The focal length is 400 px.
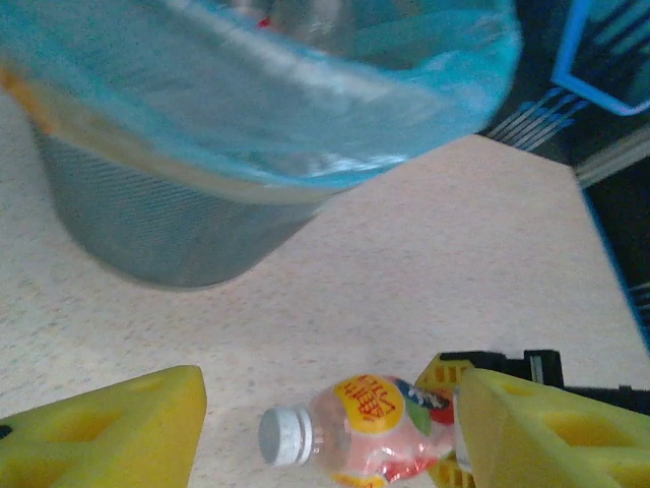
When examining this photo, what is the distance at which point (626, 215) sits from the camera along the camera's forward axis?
30.36 inches

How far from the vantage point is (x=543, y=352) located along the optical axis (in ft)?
0.826

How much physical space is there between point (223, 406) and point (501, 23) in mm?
330

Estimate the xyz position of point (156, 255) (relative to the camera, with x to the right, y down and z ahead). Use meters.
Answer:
(-0.116, 0.008, 0.272)

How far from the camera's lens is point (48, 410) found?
0.069m

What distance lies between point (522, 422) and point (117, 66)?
13.7 centimetres

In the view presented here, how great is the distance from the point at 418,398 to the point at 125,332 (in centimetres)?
23.2

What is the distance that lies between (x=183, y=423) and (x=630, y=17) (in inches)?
27.73

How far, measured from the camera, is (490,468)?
0.251 feet

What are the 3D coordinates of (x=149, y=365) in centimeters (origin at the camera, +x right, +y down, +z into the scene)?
(-14.1, 9.8, 31.5)

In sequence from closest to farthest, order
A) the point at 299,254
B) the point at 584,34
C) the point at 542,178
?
the point at 299,254
the point at 584,34
the point at 542,178

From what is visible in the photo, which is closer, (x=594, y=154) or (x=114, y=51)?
(x=114, y=51)

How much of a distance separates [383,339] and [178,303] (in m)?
0.217

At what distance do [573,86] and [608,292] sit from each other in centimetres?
36.1

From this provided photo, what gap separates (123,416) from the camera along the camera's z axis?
6.8cm

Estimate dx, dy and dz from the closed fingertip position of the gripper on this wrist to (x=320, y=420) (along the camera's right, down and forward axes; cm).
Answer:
(-0.4, 6.8, 13.5)

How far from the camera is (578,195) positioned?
0.799 meters

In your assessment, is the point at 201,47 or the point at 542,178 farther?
the point at 542,178

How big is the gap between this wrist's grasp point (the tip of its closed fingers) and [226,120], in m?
0.091

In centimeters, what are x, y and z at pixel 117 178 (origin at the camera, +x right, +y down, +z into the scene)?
(-10.1, -3.2, 19.2)

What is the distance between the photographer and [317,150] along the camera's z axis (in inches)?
5.83

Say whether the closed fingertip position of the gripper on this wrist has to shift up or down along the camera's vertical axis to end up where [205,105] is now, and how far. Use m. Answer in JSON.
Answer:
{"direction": "up", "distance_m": 0.078}

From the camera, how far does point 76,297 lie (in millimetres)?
311

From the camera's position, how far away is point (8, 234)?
30.7 centimetres

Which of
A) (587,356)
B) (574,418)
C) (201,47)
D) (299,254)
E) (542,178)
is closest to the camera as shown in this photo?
(574,418)

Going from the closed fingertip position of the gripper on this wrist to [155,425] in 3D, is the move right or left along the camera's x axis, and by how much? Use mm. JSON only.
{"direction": "left", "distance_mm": 31}

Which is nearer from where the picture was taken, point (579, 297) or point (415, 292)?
point (415, 292)
